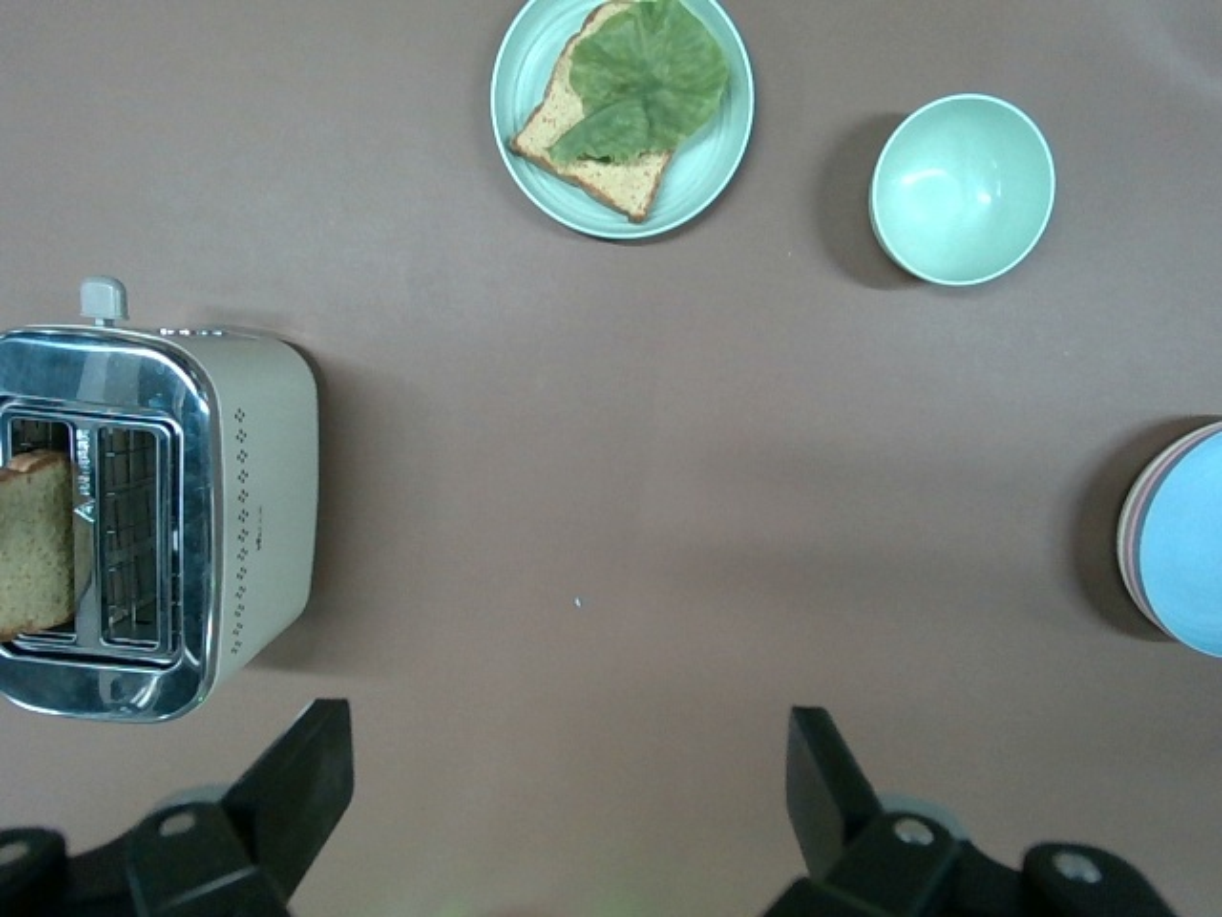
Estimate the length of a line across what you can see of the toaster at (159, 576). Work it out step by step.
Actual size ~ 25.0 cm
Edges: (159, 331), (159, 719)
Size in the image = 719 - 331 = 388 px
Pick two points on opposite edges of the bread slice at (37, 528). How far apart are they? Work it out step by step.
Actual size ~ 11.0 cm
Edges: (37, 451), (37, 629)
Size in the image = 629 - 451 = 178 px
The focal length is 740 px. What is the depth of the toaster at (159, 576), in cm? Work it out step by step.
Depth = focal length * actual size / size in the image = 740 * 25.0 / 388 = 47.7 cm
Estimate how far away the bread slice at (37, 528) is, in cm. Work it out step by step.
Depth = focal length * actual size / size in the image = 740 * 11.0 / 178 = 45.7 cm
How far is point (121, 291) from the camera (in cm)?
48.1
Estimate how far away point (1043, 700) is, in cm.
65.9
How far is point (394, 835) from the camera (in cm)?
67.9
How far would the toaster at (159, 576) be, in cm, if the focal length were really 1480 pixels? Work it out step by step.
Depth = focal length * actual size / size in the image = 1480 * 25.0 / 388 = 95.4 cm
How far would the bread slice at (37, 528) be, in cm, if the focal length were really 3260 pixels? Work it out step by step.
Depth = focal length * actual size / size in the image = 3260 * 11.0 / 178 = 201.5 cm
